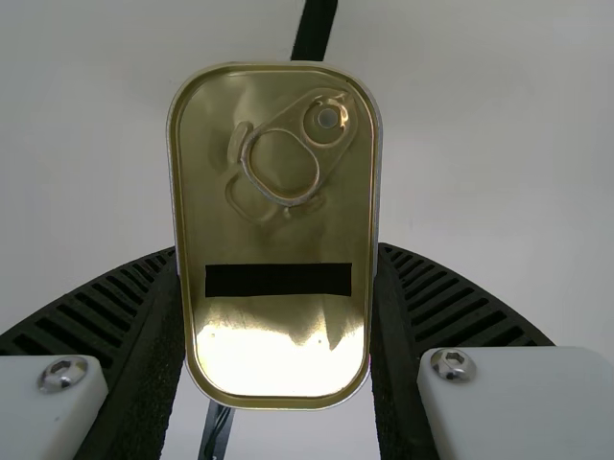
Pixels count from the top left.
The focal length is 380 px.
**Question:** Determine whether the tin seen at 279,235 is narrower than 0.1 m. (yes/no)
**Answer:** Yes

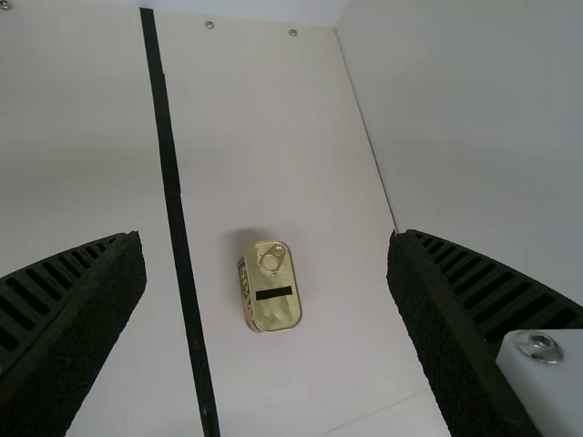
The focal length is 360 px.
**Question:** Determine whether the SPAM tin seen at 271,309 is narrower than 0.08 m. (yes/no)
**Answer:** Yes

